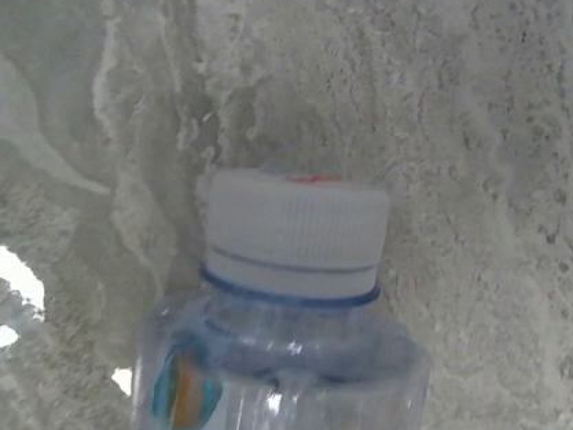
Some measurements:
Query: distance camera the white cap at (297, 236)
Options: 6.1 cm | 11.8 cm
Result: 11.8 cm
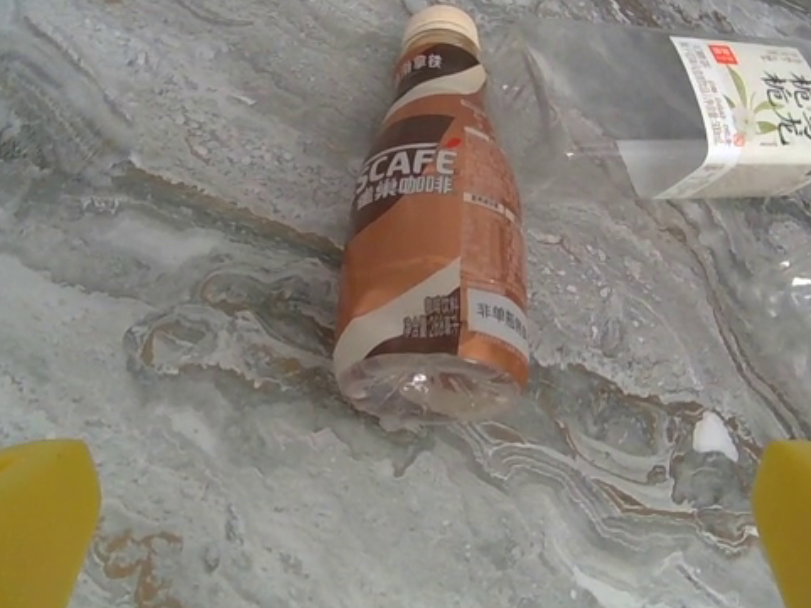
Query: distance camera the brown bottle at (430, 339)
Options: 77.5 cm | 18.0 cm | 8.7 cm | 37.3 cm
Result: 18.0 cm
